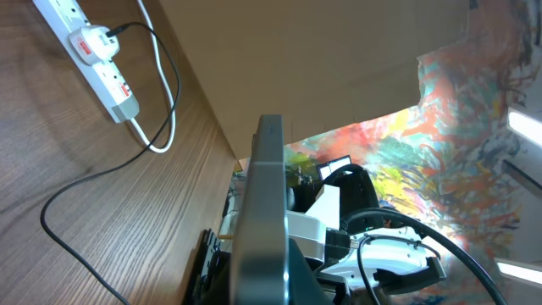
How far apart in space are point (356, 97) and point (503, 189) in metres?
2.674

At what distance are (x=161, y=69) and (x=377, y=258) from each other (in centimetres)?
59.7

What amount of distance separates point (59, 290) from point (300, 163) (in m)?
2.388

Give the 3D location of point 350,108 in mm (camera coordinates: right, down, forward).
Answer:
(246, -142, 858)

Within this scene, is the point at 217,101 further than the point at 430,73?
No

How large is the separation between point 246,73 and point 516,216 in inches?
128.56

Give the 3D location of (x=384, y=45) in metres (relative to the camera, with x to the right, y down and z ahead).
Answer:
(0.313, -0.298, 0.753)

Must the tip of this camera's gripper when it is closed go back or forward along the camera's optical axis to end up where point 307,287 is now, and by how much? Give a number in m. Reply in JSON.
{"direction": "back", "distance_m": 0.034}

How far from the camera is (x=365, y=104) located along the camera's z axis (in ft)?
2.785

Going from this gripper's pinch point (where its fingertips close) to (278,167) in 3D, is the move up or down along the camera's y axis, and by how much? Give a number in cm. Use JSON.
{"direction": "up", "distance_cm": 2.9}

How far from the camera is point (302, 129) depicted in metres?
0.917

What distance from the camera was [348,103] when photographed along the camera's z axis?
0.852 meters

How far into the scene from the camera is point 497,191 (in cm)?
260.2

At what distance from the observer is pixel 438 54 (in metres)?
2.088

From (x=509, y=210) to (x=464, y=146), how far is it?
945 millimetres

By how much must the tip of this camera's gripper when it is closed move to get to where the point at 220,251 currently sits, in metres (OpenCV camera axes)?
(-0.116, 0.191, 0.534)

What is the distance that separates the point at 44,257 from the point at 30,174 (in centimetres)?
9.6

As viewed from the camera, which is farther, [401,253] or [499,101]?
[499,101]

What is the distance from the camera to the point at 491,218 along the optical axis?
2.754 m

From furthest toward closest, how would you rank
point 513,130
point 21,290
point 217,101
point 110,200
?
point 513,130
point 217,101
point 110,200
point 21,290

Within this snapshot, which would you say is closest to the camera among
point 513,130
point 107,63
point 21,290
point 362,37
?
point 21,290

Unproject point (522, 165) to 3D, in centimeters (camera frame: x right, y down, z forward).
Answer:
(225.9, 11.1, 243.9)

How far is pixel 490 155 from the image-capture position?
2436 mm

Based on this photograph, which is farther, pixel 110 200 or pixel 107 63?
pixel 107 63

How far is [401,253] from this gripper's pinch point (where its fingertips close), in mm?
345

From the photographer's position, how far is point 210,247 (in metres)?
0.611

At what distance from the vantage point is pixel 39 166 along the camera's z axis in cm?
32.5
